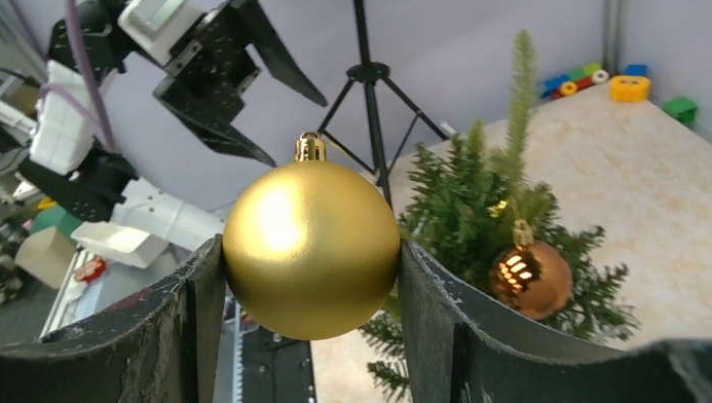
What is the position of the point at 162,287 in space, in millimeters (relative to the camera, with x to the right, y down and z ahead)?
(-43, 19, 97)

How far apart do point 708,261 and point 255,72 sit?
0.63 m

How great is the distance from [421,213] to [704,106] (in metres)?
0.72

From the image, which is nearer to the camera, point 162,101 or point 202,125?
point 162,101

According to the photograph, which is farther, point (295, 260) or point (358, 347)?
point (358, 347)

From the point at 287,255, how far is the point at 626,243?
682 millimetres

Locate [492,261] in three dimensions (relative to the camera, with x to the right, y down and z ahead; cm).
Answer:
(8.6, 3.8, 28.9)

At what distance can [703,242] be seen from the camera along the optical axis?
63.2cm

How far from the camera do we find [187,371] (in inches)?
3.55

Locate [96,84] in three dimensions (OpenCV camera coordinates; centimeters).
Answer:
(-28.0, -12.5, 45.5)

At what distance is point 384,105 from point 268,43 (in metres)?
0.54

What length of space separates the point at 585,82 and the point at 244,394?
872 mm

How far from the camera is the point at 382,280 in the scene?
0.429 ft

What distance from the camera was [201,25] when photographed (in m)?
0.36

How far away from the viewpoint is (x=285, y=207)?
0.13 m

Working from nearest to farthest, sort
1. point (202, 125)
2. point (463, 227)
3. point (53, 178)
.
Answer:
point (463, 227) → point (202, 125) → point (53, 178)

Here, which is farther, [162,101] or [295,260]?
[162,101]

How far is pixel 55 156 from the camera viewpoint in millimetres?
534

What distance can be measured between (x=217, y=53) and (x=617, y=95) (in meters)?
0.79

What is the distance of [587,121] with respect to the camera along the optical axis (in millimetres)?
858

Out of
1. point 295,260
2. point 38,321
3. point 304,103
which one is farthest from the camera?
point 38,321

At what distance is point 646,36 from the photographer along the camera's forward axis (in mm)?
835

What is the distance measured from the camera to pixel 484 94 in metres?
0.95
